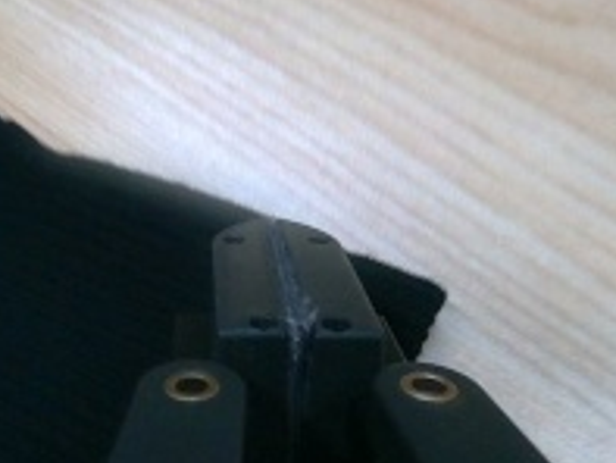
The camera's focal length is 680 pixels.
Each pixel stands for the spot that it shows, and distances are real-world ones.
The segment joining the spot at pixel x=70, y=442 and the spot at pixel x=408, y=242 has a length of 79 millimeters.
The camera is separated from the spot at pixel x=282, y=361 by 78 millimeters.
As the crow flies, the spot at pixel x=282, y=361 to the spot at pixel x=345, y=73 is 106 millimeters.
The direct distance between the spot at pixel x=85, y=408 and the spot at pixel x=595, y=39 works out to 146 millimeters.
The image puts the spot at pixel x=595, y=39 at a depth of 177 millimeters.
